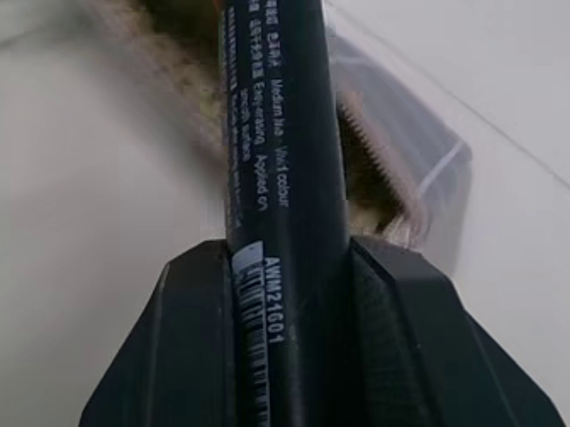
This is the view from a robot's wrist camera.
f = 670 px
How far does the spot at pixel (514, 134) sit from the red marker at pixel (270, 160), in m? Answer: 0.267 meters
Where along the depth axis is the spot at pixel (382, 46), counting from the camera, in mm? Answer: 349 millimeters
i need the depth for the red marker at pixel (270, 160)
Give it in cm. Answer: 9.5 centimeters
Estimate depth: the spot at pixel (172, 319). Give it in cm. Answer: 7.0 centimeters
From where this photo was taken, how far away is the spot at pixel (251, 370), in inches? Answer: 3.1 inches
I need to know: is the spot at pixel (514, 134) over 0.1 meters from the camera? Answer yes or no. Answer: Yes
